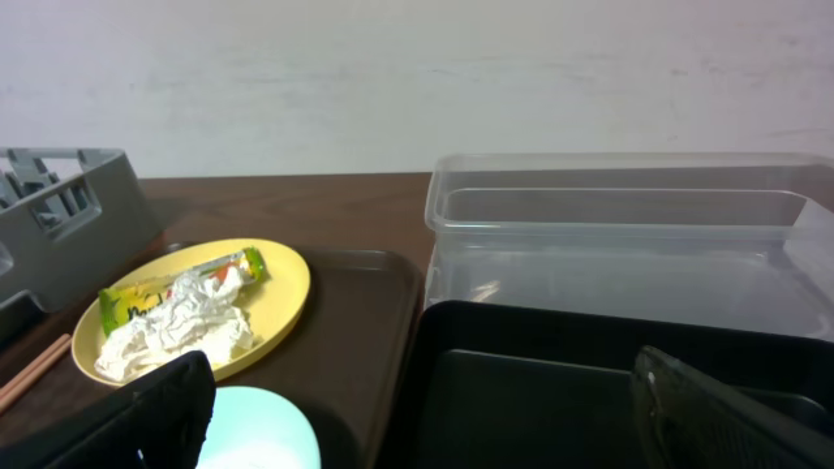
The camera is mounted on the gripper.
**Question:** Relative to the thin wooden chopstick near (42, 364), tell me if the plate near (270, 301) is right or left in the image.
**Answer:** Right

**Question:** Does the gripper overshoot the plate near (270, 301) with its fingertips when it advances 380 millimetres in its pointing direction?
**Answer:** Yes

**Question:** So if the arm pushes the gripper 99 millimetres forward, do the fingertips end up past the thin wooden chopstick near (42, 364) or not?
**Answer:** No

